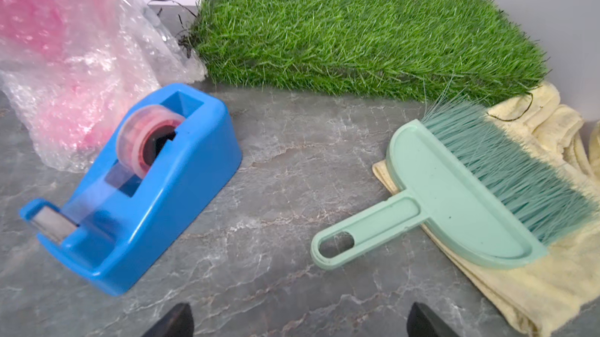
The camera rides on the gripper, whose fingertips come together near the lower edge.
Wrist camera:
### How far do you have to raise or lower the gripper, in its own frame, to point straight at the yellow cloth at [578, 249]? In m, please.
down by 0.024 m

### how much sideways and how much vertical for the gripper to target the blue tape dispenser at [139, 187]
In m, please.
left by 0.087 m, then up by 0.022 m

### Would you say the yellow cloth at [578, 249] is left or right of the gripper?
right

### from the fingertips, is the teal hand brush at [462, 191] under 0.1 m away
no

